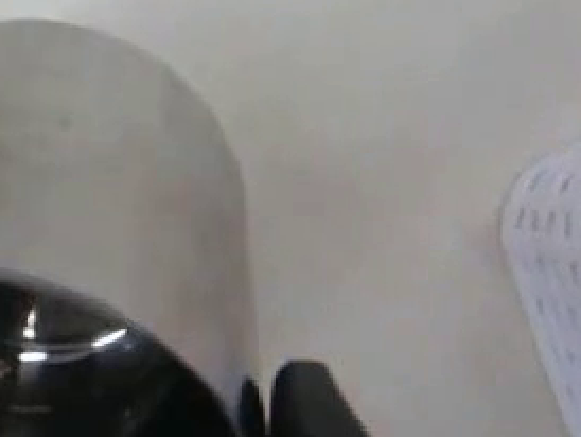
Determine the distance from the spot at pixel column 291, row 401 to the spot at pixel column 274, row 338. Measure in metres. Just the number.
Answer:
0.113
How far back from the lens is the spot at pixel column 291, row 128 (metres)? Just the number.
Answer:
0.217
Not the pixel distance, the real one: how far is the spot at pixel column 236, row 427 from the spot at pixel column 546, row 88 (metres)? Just the number.
Answer:
0.149
Between the spot at pixel column 546, row 88 and the spot at pixel column 327, row 431, which is at greater depth?
Answer:
spot at pixel column 546, row 88
Please give distance of the spot at pixel column 291, row 128 from the spot at pixel column 327, row 431. Measure in metres. Just the number.
Answer:
0.125
which is nearer, the spot at pixel column 285, row 68 or the spot at pixel column 291, row 401
Answer:
spot at pixel column 291, row 401
Tell me how far into the scene the spot at pixel column 236, row 427 sits, measured from the camera. Measure in metres. Just the number.
Answer:
0.101
